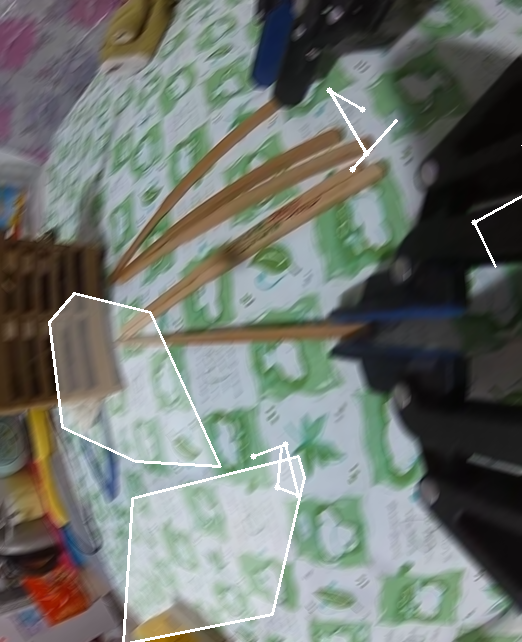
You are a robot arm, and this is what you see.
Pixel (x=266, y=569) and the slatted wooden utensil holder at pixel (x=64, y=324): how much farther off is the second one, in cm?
7.6 centimeters.
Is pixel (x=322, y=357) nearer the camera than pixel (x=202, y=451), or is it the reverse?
Going with pixel (x=322, y=357).
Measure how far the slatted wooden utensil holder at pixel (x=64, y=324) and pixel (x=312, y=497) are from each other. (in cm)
22.8 centimeters
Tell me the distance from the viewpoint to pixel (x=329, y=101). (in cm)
I'd say 12.8 centimeters.
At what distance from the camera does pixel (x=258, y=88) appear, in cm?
15.5 centimeters or so.
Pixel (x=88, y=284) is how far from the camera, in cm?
It's roughly 25.0 centimeters from the lens.
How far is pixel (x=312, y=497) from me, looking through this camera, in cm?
Approximately 13.3 centimeters.
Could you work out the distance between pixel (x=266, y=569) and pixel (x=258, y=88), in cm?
Estimated: 30.0 centimeters.
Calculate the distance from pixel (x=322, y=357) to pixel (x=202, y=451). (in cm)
The distance is about 10.3 centimeters.
